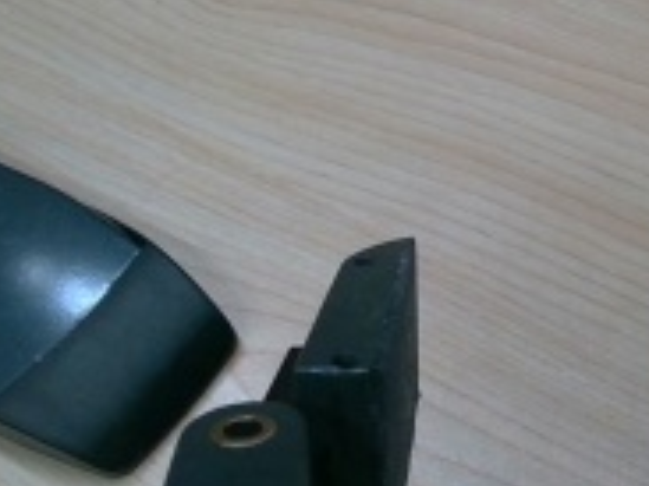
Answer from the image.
Seen from the camera, of the spot at column 398, row 452 and the spot at column 530, row 335 the further one is the spot at column 530, row 335.
Comparing the spot at column 12, row 274 with the spot at column 289, row 473, the object at greater depth is the spot at column 12, row 274.
The spot at column 501, row 33 sits 22.5 centimeters from the camera.
